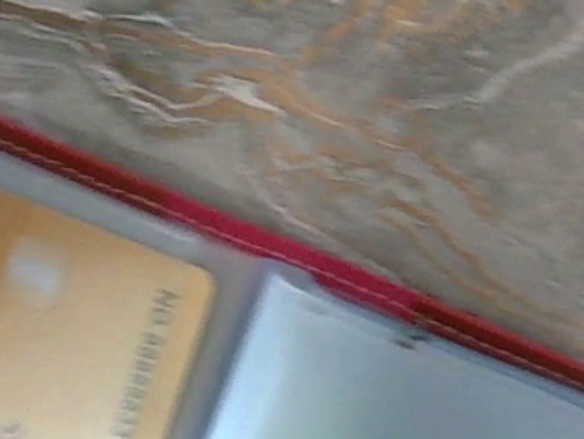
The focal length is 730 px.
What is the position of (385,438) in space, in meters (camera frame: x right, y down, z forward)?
(0.015, 0.035, 0.114)

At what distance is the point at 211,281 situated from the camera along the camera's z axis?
0.11 meters

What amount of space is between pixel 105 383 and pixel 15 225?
0.03 m

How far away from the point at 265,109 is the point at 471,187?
35 millimetres

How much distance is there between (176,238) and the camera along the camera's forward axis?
0.368 ft

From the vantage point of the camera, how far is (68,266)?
11.4 cm

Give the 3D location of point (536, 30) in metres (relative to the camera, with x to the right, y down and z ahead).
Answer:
(0.037, -0.029, 0.109)

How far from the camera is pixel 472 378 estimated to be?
11.4 centimetres

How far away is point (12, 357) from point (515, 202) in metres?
0.08

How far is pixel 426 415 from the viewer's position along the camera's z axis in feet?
0.38

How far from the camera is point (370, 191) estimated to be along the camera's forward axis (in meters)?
0.12

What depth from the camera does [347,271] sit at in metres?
0.12

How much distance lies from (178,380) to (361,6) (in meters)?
0.06

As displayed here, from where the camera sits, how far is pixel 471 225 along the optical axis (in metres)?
0.11

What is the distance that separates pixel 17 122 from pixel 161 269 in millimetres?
38

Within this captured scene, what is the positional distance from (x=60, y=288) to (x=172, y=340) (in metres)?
0.02

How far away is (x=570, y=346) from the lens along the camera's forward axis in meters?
0.11

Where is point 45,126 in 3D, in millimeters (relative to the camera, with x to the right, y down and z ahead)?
(-41, -15, 125)
